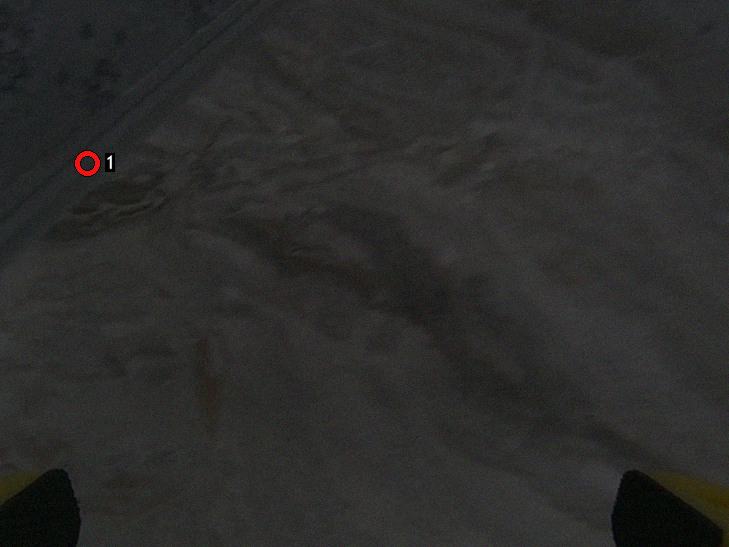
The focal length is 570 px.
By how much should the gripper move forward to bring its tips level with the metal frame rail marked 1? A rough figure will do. 248 mm.
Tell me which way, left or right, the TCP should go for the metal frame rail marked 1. Left.
